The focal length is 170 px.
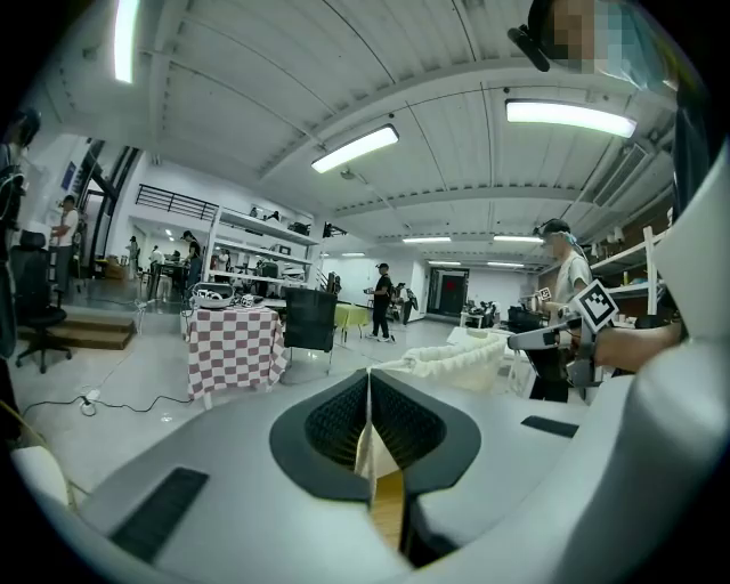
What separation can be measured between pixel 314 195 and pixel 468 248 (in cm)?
448.6

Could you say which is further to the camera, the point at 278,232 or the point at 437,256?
the point at 437,256

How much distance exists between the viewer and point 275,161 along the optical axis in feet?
7.072

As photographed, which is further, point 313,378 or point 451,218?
point 451,218

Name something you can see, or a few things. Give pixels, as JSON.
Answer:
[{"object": "cream drawstring", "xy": [367, 453]}]

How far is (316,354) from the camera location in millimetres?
2406

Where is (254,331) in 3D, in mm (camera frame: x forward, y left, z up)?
(1130, 822, -328)

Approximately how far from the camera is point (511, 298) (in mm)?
4610

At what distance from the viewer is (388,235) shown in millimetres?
5336

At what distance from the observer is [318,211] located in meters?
3.689

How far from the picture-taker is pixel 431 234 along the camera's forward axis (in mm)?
4701

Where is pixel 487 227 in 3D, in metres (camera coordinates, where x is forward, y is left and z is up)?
(3.507, -2.911, 1.431)

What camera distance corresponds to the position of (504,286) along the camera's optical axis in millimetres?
4703

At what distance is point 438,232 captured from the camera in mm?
4449

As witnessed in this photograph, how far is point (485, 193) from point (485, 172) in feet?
1.305

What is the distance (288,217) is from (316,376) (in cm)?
716.3

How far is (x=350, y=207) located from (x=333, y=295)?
2.960m

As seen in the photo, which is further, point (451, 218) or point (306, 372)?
point (451, 218)
